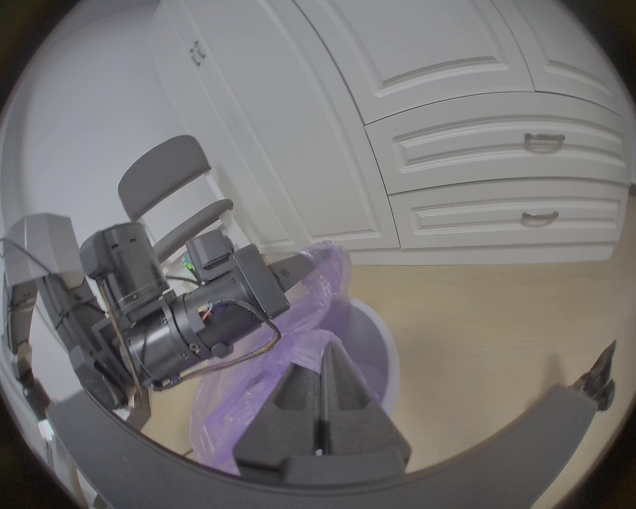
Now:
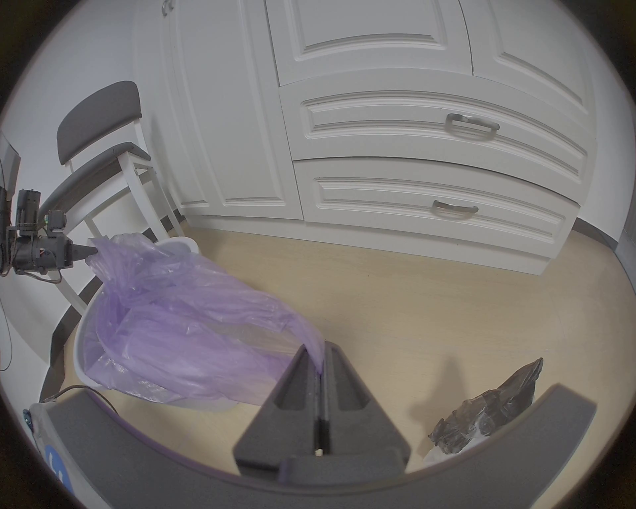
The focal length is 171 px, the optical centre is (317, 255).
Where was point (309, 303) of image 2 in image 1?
[427, 328]
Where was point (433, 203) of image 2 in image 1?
[521, 216]
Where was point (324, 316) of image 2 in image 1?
[445, 338]
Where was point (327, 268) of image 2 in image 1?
[433, 291]
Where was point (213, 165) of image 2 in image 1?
[297, 206]
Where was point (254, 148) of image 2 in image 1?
[344, 187]
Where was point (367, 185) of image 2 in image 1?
[462, 208]
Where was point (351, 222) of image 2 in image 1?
[449, 243]
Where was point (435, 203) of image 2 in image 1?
[523, 215]
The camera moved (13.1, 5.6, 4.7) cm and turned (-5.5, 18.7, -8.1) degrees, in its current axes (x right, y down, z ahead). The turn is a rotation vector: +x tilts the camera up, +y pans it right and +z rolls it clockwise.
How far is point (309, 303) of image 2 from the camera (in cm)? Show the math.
Same point in image 1: (427, 328)
Lens distortion: too large to triangulate
Estimated depth ≈ 38.6 cm
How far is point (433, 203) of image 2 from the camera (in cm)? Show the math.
Same point in image 1: (521, 216)
Lens distortion: too large to triangulate
Estimated depth ≈ 33.9 cm
